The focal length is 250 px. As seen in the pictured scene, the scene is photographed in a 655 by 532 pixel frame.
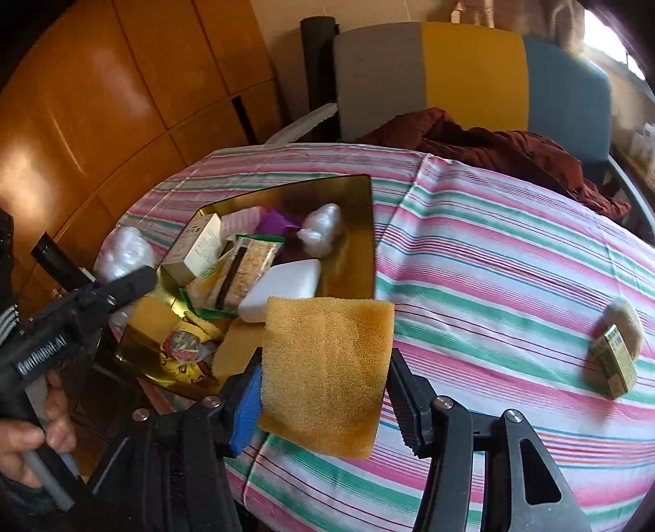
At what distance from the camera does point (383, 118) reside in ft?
2.636

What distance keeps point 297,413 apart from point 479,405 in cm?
15.2

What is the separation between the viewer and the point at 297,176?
0.438 meters

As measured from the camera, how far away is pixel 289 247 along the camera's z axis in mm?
299

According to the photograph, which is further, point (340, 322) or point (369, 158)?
point (369, 158)

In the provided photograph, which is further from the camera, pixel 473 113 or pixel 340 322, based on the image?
pixel 473 113

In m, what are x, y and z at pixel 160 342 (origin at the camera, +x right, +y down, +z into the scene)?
(-0.162, 0.054, 0.205)

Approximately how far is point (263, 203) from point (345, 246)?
0.146 meters

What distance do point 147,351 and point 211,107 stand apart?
1118mm

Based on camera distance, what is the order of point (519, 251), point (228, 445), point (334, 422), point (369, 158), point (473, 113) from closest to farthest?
point (228, 445)
point (334, 422)
point (519, 251)
point (369, 158)
point (473, 113)

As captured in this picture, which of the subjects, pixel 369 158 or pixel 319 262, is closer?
pixel 319 262

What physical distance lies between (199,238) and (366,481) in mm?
325

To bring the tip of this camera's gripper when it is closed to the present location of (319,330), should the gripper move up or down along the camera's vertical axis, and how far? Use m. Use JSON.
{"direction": "up", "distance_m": 0.019}

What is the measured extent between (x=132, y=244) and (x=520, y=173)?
59.3 centimetres

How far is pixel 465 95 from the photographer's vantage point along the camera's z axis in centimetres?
56.9

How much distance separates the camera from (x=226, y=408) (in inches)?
2.86

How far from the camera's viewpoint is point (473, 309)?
0.681 ft

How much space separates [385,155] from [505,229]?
0.263 meters

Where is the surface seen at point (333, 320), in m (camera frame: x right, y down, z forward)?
(0.003, 0.014, 0.105)

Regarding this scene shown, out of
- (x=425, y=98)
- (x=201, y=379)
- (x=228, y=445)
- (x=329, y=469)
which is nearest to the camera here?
(x=228, y=445)

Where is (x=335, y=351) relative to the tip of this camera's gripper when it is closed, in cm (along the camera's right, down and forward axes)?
(0.3, -1.0, -2.8)

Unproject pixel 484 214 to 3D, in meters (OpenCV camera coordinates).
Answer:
(0.211, -0.096, 0.278)

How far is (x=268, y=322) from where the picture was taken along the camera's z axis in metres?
0.107

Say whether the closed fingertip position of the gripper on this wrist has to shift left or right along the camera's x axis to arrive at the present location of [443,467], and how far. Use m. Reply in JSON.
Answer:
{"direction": "right", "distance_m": 0.028}

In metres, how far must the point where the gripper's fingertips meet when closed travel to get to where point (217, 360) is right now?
0.105

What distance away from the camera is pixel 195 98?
2.487ft

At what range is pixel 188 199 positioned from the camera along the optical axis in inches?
21.04
